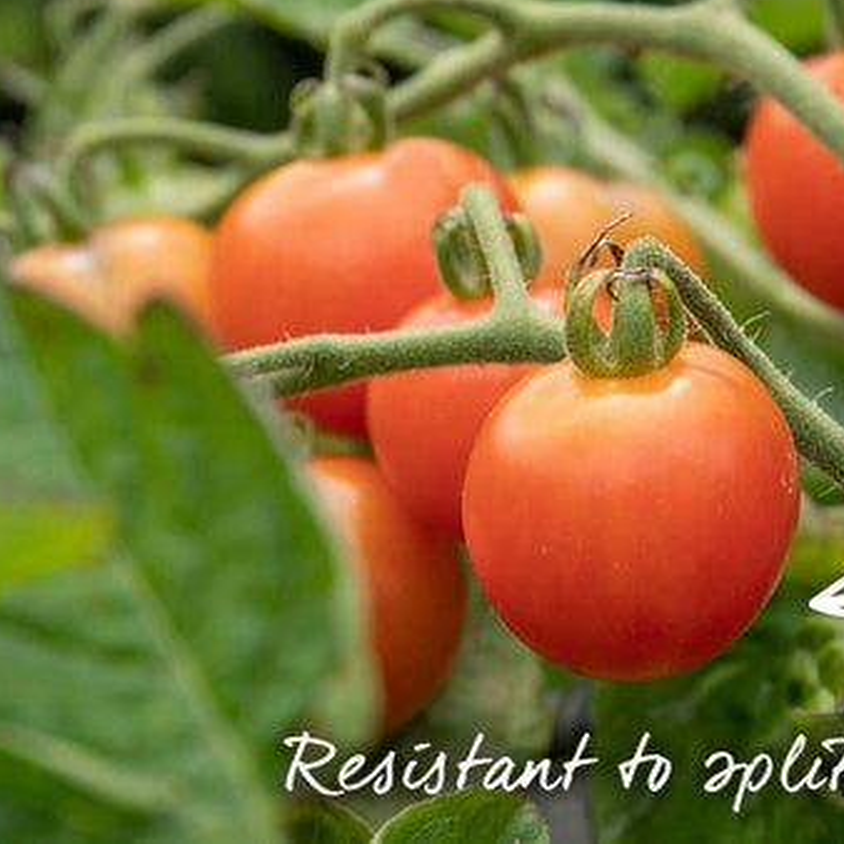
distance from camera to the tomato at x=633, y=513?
Around 23.7 centimetres

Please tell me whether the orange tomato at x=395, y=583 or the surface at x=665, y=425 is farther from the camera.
The orange tomato at x=395, y=583

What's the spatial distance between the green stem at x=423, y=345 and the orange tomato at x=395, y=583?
Around 4.3 centimetres

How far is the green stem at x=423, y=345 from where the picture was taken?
Around 25.0 centimetres

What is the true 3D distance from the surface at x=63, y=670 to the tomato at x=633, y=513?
Around 6.5 centimetres

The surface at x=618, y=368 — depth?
Around 24.5 centimetres

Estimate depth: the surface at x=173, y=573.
Around 18.8 centimetres

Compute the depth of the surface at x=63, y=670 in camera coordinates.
Around 18.9 centimetres

